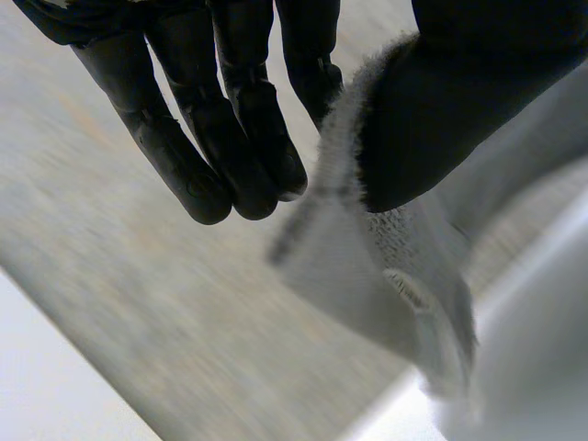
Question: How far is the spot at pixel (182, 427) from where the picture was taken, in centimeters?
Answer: Approximately 52 centimeters.

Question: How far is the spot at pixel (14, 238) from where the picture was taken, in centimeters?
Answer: Approximately 51 centimeters.

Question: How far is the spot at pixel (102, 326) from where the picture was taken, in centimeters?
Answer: Approximately 52 centimeters.

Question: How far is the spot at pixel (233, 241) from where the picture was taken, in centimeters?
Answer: Approximately 53 centimeters.

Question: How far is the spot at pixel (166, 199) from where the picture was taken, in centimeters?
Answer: Approximately 53 centimeters.

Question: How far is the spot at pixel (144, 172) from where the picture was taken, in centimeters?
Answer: Approximately 52 centimeters.

